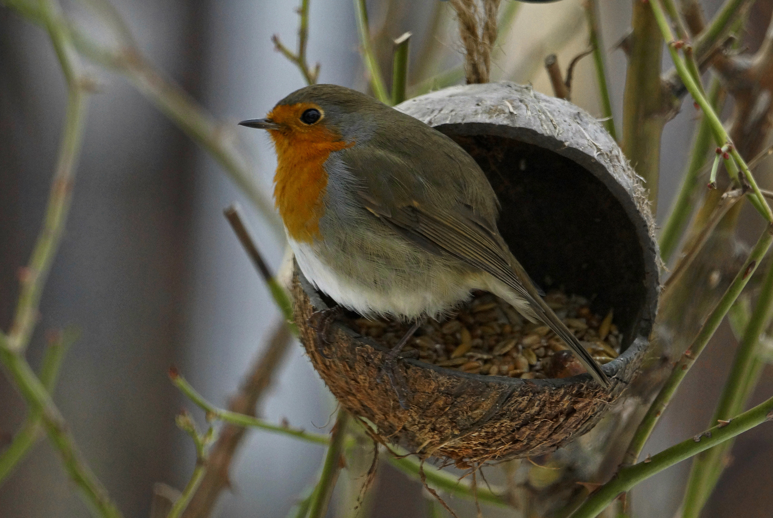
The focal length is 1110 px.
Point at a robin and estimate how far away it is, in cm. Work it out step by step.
Location: (393, 214)
Endpoints: (273, 112), (607, 384)
Apparent size = sqrt((607 - 273)**2 + (384 - 112)**2) = 431 px
Physical size ~ 12.8 cm
Depth = focal length * physical size / apparent size = 1110 * 12.8 / 431 = 33.0 cm
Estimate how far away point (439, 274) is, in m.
0.333
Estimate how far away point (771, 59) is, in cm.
34.2
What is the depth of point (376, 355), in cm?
29.7
